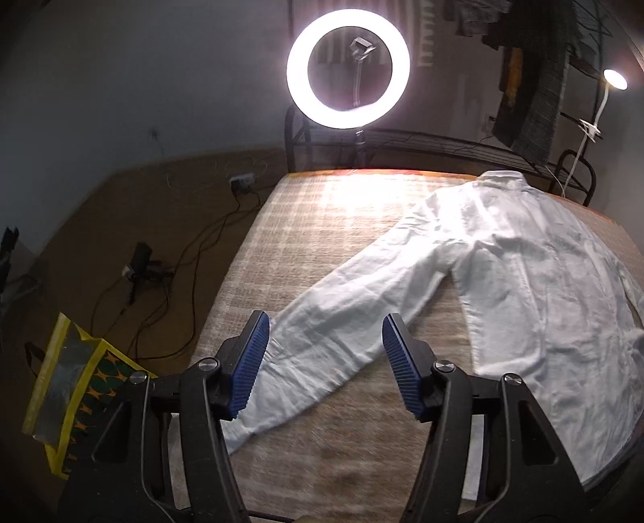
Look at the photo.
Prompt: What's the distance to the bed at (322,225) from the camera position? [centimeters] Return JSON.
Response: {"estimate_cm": 40.8}

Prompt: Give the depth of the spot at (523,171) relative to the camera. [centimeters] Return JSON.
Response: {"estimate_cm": 84.0}

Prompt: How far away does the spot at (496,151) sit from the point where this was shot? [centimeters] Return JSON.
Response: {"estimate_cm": 98.0}

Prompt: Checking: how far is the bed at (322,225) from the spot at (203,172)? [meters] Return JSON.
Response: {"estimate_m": 1.348}

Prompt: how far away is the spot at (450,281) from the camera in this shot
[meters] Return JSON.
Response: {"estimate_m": 0.302}

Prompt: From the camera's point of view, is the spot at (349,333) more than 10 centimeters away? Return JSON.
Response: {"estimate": true}

